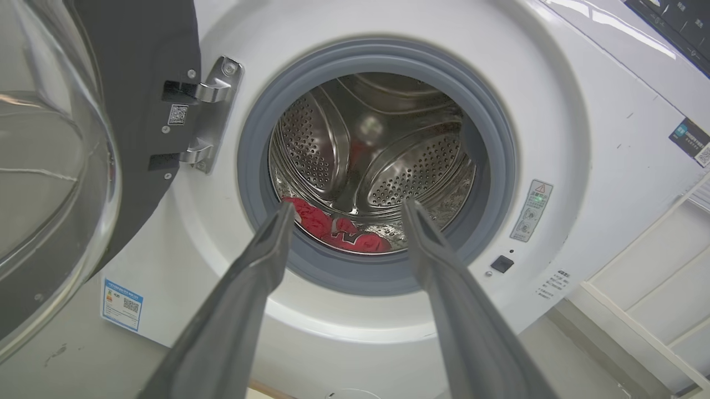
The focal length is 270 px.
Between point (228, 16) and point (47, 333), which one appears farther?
point (47, 333)

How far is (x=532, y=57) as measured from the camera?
0.858ft

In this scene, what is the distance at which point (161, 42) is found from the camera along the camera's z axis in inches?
8.11

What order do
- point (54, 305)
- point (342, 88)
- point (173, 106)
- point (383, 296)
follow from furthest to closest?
point (342, 88) > point (383, 296) > point (173, 106) > point (54, 305)

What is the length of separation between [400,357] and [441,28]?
0.467m

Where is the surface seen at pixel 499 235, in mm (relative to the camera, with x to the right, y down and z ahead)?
(191, 56, 357)

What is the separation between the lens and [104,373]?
1.457 ft

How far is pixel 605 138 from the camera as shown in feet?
0.901

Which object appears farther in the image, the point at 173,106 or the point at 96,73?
the point at 173,106

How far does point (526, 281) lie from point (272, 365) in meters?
0.441

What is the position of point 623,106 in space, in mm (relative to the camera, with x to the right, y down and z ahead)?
(269, -86, 261)

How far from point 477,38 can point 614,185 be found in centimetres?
22.3

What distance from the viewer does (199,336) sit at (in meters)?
0.060

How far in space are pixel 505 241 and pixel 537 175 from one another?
96 mm

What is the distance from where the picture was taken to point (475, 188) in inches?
14.79

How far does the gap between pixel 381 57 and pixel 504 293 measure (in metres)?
0.351

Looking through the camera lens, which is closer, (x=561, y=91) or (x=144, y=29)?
(x=144, y=29)

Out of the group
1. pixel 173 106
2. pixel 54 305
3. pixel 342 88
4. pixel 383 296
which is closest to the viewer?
pixel 54 305

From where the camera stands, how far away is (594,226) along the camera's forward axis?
0.317m

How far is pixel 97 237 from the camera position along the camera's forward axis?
0.164 meters

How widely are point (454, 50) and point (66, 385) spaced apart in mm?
727

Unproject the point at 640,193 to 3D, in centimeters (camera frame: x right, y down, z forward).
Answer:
(32.4, 0.0, 29.6)

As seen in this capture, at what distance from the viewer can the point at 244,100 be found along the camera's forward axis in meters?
0.310
